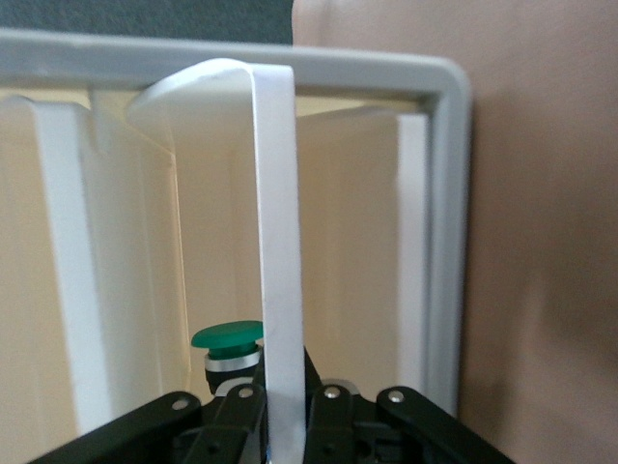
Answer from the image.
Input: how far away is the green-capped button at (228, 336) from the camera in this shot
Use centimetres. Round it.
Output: It's roughly 17 centimetres from the lens.
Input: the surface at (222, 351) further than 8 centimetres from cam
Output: Yes.
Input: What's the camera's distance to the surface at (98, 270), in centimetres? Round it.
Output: Approximately 14 centimetres.
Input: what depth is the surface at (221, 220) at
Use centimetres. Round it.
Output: The camera is 36 centimetres from the surface at (221, 220).
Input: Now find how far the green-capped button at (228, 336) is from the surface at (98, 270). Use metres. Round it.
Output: That's roughly 0.06 metres.
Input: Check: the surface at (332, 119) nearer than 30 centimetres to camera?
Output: Yes.
